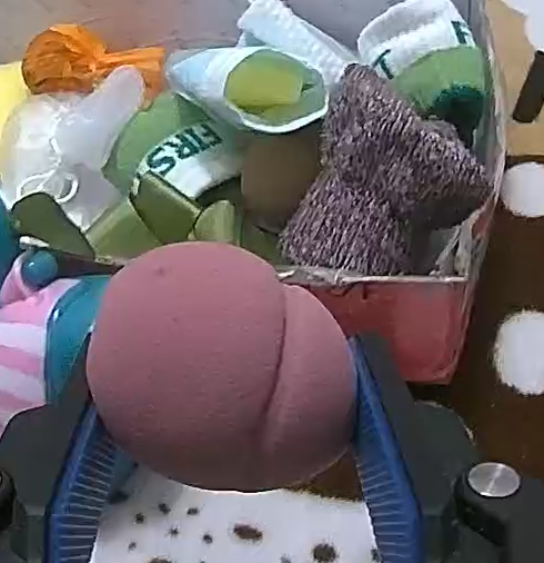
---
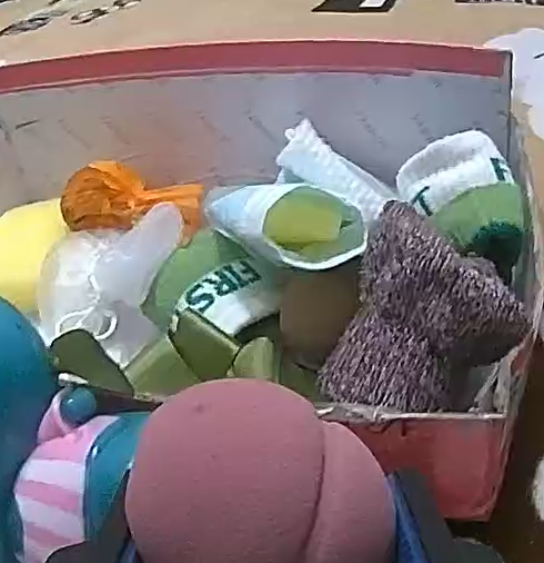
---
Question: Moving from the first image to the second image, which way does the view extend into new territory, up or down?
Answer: up

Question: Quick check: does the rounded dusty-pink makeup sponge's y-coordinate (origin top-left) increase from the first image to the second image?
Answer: yes

